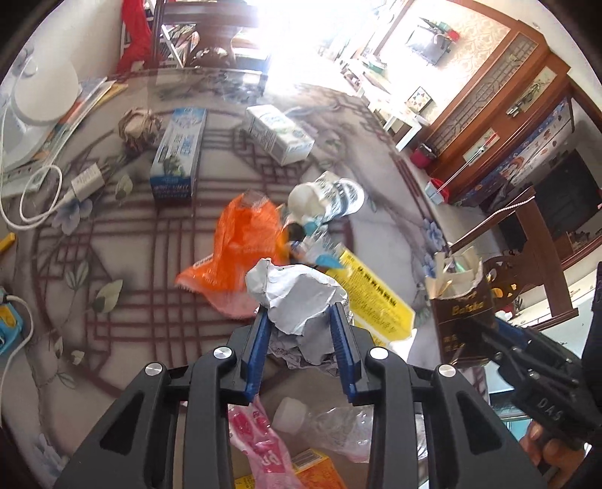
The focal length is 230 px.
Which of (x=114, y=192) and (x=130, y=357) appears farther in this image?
(x=114, y=192)

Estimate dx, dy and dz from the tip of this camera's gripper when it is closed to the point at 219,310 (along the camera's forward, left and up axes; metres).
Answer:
(0.059, 0.071, -0.015)

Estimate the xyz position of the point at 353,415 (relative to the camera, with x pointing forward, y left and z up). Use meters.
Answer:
(0.194, -0.055, -0.169)

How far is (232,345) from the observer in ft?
0.282

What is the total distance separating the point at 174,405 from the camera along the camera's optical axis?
2.37 inches

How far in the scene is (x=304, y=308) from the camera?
114 mm

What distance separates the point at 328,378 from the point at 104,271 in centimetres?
25.0

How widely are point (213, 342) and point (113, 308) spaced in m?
0.105

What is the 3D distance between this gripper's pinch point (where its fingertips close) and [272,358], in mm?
96

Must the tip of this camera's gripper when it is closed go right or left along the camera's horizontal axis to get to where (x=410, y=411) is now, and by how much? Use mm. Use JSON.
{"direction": "right", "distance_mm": 31}

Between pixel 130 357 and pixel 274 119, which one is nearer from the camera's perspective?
pixel 130 357

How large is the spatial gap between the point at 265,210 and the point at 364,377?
15.9cm

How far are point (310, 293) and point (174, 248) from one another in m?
0.163

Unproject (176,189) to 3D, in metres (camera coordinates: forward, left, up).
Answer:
(0.217, 0.134, 0.070)

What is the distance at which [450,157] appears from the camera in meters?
1.886

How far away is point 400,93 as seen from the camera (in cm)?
235.5

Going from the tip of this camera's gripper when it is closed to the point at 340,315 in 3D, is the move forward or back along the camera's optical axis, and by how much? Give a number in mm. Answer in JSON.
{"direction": "back", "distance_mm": 25}

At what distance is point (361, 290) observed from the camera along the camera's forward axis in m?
0.205

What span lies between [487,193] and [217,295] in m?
3.054

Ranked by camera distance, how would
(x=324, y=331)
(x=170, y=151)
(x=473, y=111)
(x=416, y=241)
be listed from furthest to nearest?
(x=473, y=111), (x=416, y=241), (x=170, y=151), (x=324, y=331)

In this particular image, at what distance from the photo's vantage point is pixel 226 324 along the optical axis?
7.76 inches

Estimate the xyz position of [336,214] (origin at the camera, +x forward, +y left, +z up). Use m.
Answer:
(0.274, -0.042, 0.046)

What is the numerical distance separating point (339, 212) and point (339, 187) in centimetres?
3.0

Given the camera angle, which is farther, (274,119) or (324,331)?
(274,119)

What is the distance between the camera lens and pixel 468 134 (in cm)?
161.4

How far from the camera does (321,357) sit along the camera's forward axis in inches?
4.51

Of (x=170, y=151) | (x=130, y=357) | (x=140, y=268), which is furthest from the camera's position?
(x=170, y=151)
